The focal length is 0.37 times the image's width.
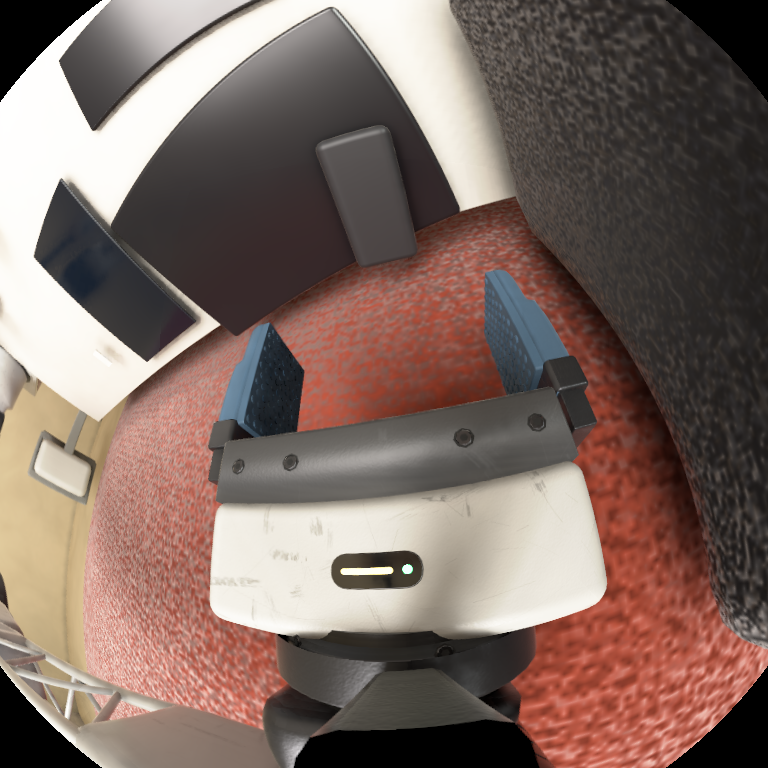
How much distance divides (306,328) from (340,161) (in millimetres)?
209

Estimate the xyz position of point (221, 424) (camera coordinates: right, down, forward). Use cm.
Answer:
(-5.7, 1.4, 9.0)

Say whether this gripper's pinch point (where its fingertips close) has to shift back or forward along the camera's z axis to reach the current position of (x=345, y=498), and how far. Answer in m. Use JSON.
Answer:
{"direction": "back", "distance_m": 0.068}

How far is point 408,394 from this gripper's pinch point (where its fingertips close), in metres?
0.106

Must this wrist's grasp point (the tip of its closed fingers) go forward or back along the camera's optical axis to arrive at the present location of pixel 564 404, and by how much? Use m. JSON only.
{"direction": "back", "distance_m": 0.061}

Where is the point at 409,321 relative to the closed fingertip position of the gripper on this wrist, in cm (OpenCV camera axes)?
(2.5, -3.4, 14.4)

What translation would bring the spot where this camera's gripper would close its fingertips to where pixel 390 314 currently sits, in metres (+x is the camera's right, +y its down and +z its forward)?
(0.007, -0.045, 0.161)

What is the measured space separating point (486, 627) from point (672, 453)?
7.14 inches

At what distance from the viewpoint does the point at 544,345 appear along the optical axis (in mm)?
78

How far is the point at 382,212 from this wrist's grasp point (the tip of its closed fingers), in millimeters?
145

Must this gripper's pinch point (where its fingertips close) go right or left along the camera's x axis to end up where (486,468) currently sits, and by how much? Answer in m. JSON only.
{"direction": "right", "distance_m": 0.023}

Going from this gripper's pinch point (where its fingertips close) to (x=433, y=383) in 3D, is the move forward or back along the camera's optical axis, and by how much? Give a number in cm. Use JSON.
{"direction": "forward", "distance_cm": 9.4}

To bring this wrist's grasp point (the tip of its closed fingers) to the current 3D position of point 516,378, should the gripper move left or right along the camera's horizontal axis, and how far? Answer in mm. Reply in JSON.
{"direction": "right", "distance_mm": 48}

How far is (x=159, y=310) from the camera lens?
0.284 metres

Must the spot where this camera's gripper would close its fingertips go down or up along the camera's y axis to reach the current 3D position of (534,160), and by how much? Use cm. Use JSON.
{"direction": "up", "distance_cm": 11.4}

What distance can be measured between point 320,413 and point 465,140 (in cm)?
28.2

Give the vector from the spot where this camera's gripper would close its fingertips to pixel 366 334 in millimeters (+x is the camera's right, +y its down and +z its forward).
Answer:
(-17, -24, 160)

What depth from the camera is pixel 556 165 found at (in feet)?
0.345

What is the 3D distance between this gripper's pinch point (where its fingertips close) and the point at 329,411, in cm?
14.3

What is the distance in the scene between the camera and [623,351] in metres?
0.163
